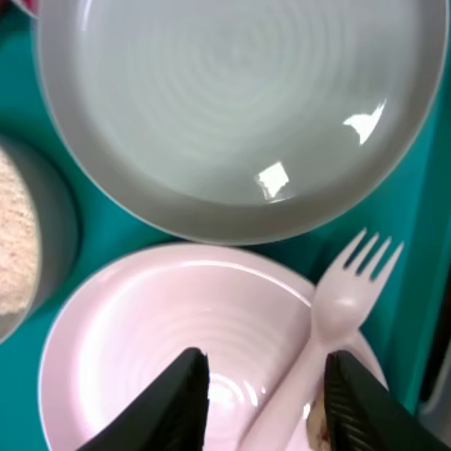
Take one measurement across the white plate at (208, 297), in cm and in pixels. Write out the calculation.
True span ≈ 13.7 cm
Edge pixels: (45, 347), (301, 347)
Apparent span = 301 − 45 = 256 px
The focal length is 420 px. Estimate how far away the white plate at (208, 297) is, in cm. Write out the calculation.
Depth = focal length × true span / apparent span = 420 × 13.7 / 256 = 22.5 cm
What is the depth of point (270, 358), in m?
0.222
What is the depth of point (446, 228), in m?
0.189
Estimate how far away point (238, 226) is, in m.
0.208
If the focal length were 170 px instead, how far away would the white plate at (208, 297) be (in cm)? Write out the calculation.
Depth = focal length × true span / apparent span = 170 × 13.7 / 256 = 9.1 cm
